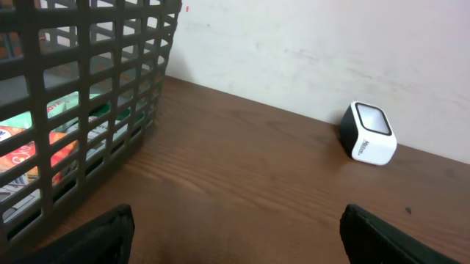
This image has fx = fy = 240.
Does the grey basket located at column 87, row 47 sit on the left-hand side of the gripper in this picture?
Yes
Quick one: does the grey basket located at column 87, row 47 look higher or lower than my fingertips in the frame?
Higher
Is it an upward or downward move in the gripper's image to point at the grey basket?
Up
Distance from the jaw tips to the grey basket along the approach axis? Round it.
~10 cm
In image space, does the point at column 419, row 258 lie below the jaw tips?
Yes
